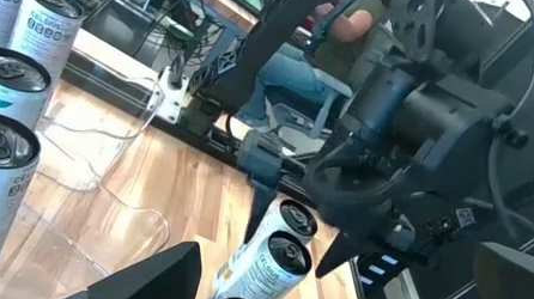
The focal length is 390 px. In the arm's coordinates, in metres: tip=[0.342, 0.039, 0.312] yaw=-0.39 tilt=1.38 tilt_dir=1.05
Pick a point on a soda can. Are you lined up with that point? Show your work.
Soda can: pixel (6, 80)
Going straight down, the gripper lands: below the image
Offset right in the image ~ -0.197 m
Offset up in the image ~ 0.224 m
Image right, in the arm's axes = (cos(yaw), sin(yaw)) = (cos(-0.39), sin(-0.39)) = (0.925, -0.380)
Image up, in the arm's axes = (-sin(yaw), cos(yaw)) = (0.380, 0.925)
Move = offset right * image right + offset up * image up = -0.197 * (0.925, -0.380) + 0.224 * (0.380, 0.925) = (-0.097, 0.282) m
Goal = tip + move = (0.342, 0.039) + (-0.097, 0.282) = (0.245, 0.321) m
Length of the move = sqrt((-0.097)**2 + 0.282**2) = 0.298 m
Lined up (within 0.02 m)? 0.298 >= 0.02, so no
